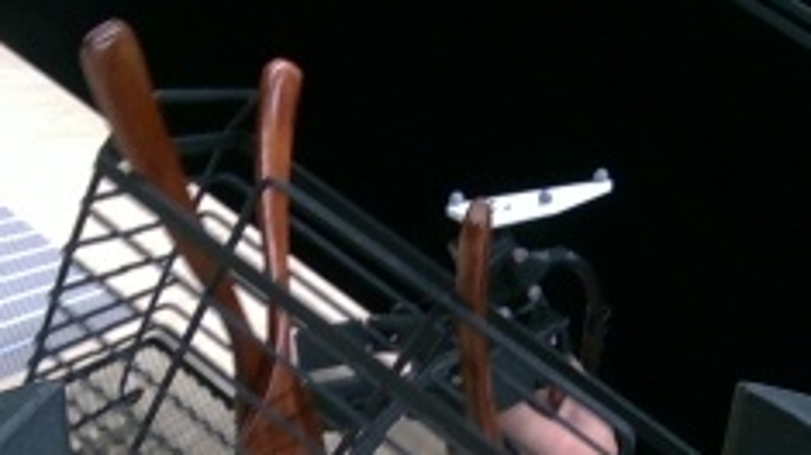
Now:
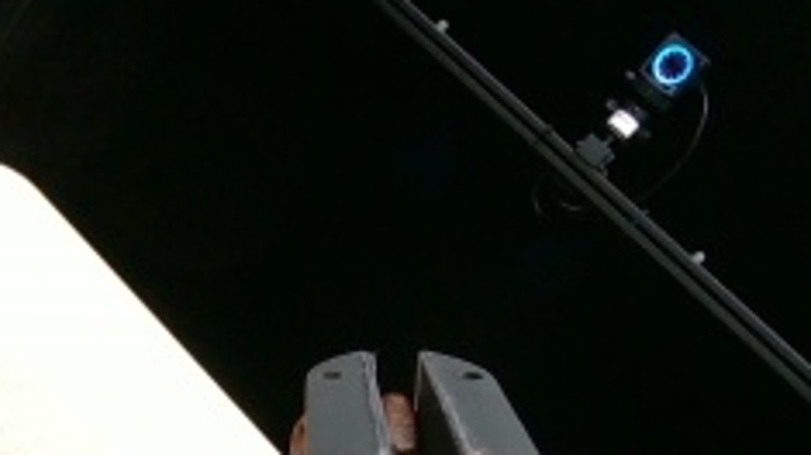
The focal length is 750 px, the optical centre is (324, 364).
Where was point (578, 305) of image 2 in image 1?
[613, 57]
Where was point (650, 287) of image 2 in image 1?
[693, 16]
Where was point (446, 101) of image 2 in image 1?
out of view
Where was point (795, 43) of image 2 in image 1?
out of view
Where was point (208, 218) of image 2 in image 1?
[205, 60]
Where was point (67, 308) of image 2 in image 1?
out of view
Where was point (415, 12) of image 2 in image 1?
out of view
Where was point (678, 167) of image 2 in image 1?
out of view
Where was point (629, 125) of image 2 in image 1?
out of view
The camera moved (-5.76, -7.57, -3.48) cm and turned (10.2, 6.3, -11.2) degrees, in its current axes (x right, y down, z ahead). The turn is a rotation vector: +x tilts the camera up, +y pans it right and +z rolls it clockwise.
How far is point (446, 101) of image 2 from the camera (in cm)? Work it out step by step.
Same point in image 1: out of view, so can't triangulate
Estimated depth ~ 128.7 cm
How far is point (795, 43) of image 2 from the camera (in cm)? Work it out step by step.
Same point in image 1: out of view, so can't triangulate
Estimated depth ~ 109.5 cm
